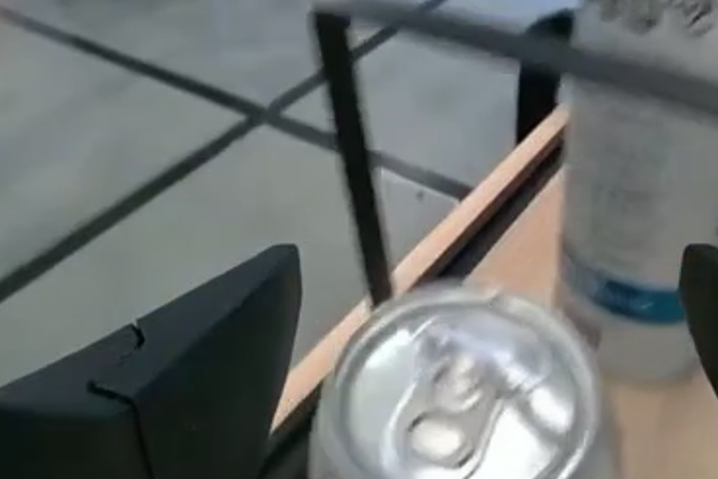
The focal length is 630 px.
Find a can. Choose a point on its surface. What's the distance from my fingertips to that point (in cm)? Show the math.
Where the fingertips would meet: at (493, 274), depth ≈ 11.0 cm
Can: at (458, 404), depth ≈ 12.1 cm
Forward = object depth - fingertip depth = 12.1 - 11.0 = 1.1 cm
Right of the fingertips ≈ -0.6 cm
Down from the fingertips ≈ 2.7 cm
Total distance = sqrt(forward^2 + right^2 + down^2) = sqrt(1.1^2 + (-0.6)^2 + 2.7^2) = 3.0 cm
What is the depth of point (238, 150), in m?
1.726
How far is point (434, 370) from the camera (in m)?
0.127
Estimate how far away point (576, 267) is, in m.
0.202
